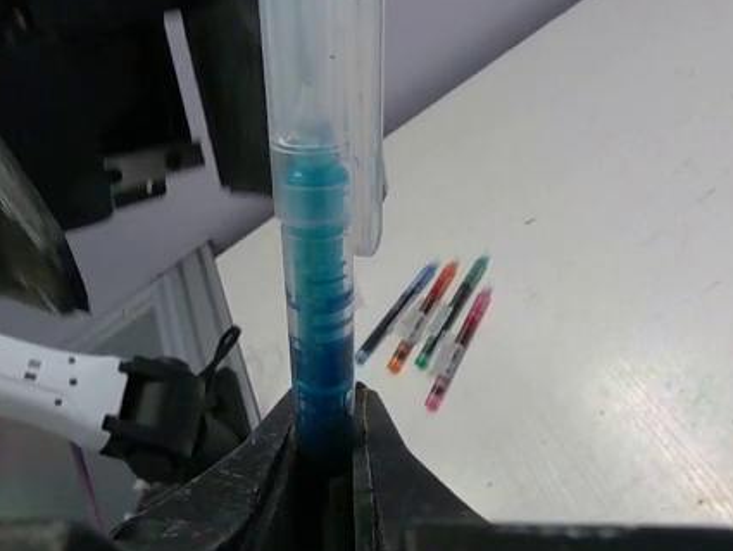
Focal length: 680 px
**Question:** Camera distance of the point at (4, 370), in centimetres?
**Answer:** 47.1 centimetres

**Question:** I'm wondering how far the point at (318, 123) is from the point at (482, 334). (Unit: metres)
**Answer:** 0.506 metres

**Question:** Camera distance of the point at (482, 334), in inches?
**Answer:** 22.7 inches

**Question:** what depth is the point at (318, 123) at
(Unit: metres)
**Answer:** 0.086 metres

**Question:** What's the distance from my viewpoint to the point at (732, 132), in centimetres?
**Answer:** 57.0 centimetres

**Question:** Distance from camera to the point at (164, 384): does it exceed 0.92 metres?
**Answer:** no

